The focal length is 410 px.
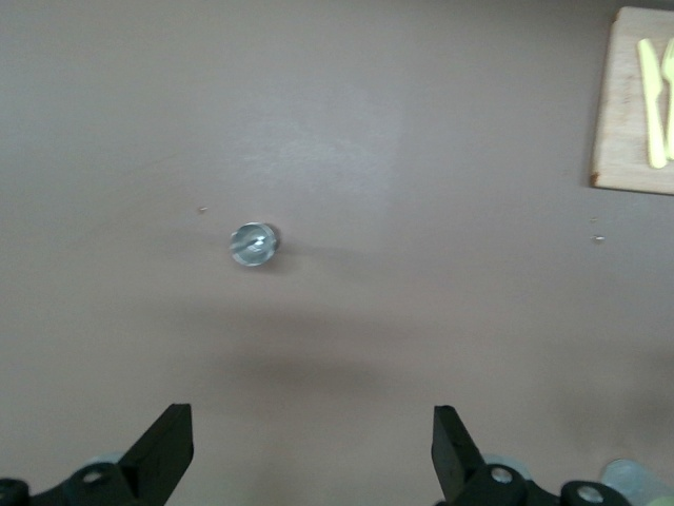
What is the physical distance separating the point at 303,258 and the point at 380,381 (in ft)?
0.698

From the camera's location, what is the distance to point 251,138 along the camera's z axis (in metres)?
0.556

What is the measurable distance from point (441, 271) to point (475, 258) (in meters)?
0.052

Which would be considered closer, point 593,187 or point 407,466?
point 593,187

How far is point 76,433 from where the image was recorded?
0.591 m

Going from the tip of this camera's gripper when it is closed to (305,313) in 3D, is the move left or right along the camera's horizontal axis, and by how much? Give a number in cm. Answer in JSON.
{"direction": "left", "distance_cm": 3.9}

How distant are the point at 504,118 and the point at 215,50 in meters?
0.406

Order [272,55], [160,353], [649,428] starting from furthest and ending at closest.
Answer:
[649,428] → [160,353] → [272,55]

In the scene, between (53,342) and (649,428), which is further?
(649,428)

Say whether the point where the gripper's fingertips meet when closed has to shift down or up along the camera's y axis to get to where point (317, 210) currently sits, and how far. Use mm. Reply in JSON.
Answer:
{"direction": "up", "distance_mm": 128}

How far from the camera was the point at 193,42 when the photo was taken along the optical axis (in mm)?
540

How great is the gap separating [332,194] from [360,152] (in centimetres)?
7.0

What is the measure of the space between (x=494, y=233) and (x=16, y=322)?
689 millimetres

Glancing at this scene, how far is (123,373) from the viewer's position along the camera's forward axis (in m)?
0.585

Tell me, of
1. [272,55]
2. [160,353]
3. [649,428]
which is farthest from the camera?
[649,428]

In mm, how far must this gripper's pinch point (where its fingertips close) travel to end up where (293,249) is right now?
421

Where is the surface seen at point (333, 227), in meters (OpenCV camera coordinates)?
(-0.010, -0.043, 0.574)

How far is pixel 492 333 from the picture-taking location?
0.599 meters

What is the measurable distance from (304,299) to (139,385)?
0.271 m

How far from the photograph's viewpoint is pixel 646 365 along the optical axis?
2.014 ft

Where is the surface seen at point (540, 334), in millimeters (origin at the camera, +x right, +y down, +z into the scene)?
(297, 114, 602)

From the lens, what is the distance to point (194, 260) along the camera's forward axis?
571 millimetres

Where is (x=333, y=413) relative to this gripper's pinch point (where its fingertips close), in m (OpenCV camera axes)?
(0.000, 0.169, 0.439)

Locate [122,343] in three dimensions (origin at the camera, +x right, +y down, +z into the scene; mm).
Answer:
(-312, 122, 580)

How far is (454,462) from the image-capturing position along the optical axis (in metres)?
0.119

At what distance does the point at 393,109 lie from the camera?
559 mm

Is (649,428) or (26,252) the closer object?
(26,252)
